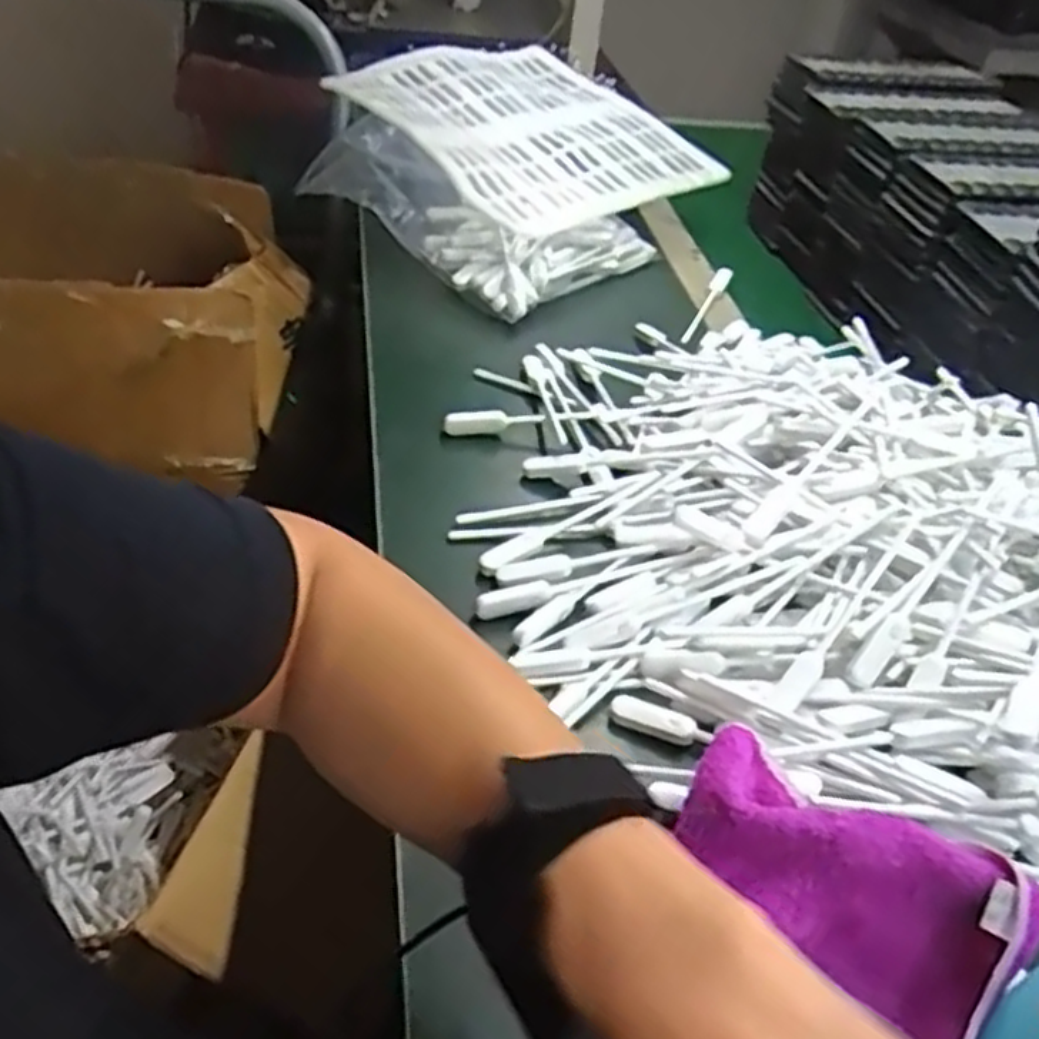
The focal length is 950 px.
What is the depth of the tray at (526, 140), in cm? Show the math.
Edges: (322, 83), (729, 178)
Actual span ≈ 41.5 cm
Span in the image = √((729 - 322)² + (178 - 83)²) = 418 px
Depth = focal length · actual span / span in the image = 950 · 41.5 / 418 = 94.3 cm
